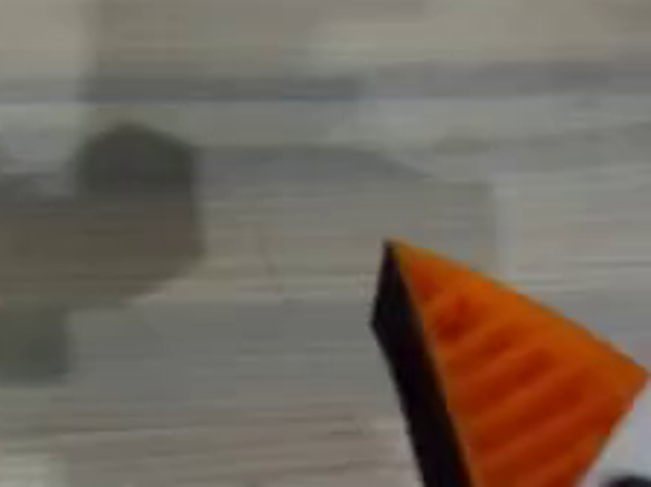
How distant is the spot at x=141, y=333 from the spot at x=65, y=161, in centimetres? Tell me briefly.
I'd say 5.6 cm.
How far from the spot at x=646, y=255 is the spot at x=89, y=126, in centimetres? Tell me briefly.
They're about 17.4 cm apart.
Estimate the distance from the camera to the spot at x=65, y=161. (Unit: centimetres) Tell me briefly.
28.6 cm, roughly.
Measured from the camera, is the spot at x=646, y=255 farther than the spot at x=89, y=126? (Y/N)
Y
